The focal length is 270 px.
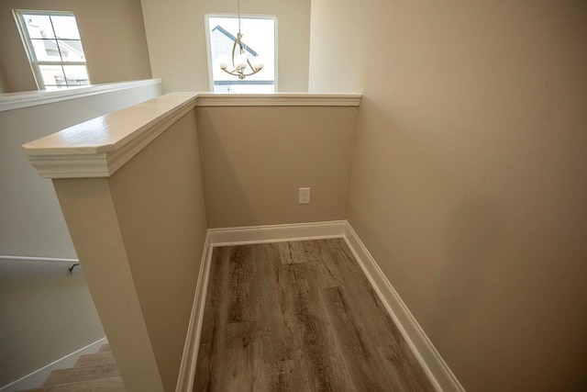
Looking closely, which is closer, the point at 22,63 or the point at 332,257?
the point at 332,257

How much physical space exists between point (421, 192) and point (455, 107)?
1.22ft

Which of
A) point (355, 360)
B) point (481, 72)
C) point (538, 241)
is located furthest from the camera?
point (355, 360)

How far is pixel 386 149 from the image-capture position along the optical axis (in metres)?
1.47

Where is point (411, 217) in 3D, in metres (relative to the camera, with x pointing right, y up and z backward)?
(0.55, -0.10, -1.28)

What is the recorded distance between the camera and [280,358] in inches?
48.5

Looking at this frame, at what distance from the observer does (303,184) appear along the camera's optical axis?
199cm

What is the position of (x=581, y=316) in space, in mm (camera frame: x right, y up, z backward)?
(659, -275, -625)

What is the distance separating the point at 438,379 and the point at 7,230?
8.94 feet

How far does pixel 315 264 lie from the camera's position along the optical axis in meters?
1.85

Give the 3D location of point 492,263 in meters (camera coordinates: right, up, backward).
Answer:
(0.62, -0.21, -0.85)

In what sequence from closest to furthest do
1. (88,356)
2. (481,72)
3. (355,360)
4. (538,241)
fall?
1. (538,241)
2. (481,72)
3. (355,360)
4. (88,356)

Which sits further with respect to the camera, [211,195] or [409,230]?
[211,195]

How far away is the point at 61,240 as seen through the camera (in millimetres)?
2301

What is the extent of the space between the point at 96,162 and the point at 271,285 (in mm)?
1327

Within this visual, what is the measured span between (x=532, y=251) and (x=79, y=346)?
325 cm

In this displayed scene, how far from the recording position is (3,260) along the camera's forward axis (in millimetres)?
1922

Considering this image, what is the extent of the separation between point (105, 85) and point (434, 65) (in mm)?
3103

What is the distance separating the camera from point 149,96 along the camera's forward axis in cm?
435

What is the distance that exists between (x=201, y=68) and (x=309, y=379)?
5.32 m

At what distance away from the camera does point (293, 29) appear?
5.08m

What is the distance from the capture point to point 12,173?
1.83m

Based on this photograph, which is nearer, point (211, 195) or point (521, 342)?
point (521, 342)
